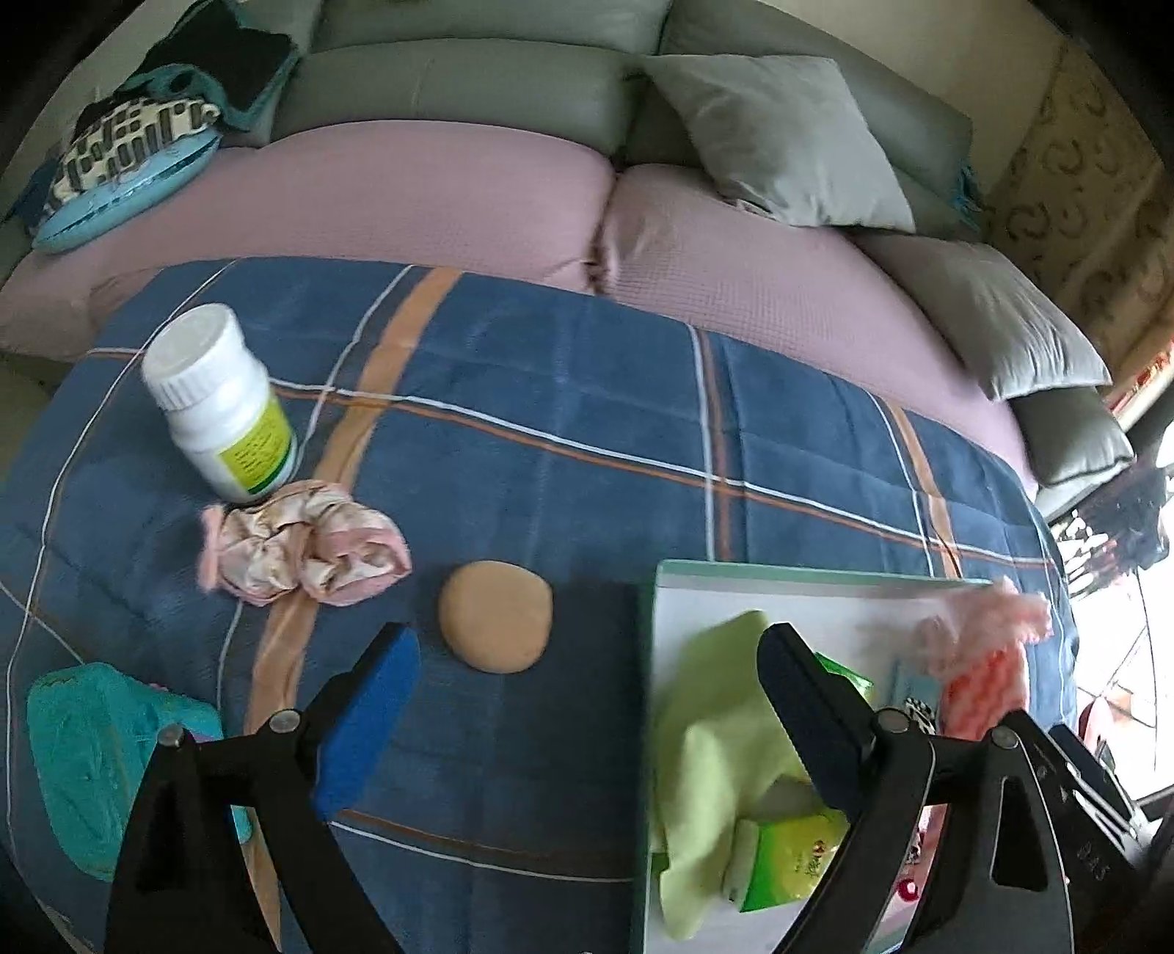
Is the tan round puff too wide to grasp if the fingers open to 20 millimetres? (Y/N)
Y.
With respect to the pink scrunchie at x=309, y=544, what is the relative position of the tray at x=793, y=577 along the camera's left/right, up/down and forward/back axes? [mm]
227 millimetres to the right, 20 millimetres down and 42 millimetres forward.
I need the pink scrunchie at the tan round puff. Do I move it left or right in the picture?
Right.
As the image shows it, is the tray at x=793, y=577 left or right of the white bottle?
Right.
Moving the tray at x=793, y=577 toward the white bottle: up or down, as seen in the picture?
Up.
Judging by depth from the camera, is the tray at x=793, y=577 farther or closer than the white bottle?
Farther.
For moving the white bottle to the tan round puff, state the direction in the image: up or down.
Down.
